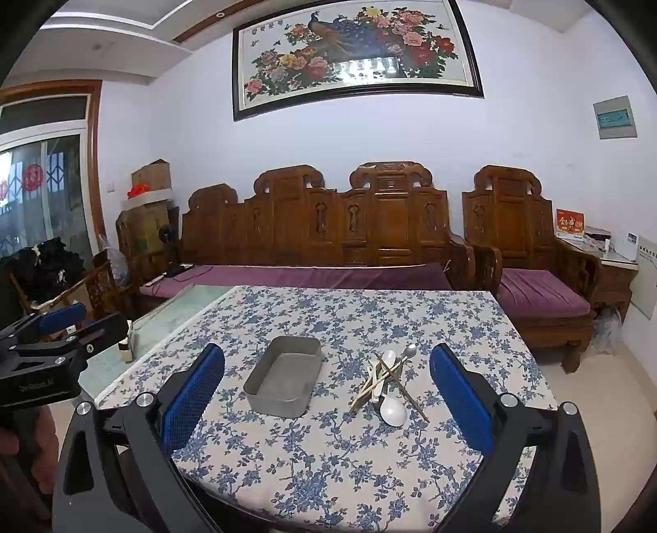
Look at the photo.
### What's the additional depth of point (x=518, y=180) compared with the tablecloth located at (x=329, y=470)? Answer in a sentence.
Point (x=518, y=180) is farther from the camera than the tablecloth located at (x=329, y=470) by 884 mm.

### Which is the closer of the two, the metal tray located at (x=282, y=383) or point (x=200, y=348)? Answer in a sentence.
Between the metal tray located at (x=282, y=383) and point (x=200, y=348), the lens is nearest to the metal tray located at (x=282, y=383).

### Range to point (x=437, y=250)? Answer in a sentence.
From the viewpoint of this photo, point (x=437, y=250) is 1433 mm away.

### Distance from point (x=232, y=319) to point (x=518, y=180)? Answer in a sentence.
The direct distance between point (x=518, y=180) and point (x=232, y=319) works out to 1779 mm.

